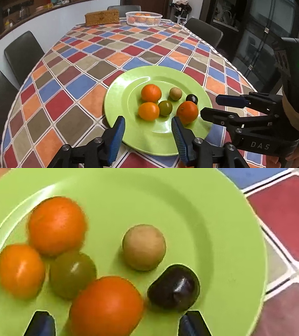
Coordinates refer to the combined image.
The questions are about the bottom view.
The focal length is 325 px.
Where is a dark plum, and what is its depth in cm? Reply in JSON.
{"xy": [174, 287], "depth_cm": 16.9}
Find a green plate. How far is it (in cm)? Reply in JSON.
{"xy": [223, 206], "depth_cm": 21.3}
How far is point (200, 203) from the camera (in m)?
0.222
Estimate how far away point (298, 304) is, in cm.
17.8
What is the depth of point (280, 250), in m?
0.205
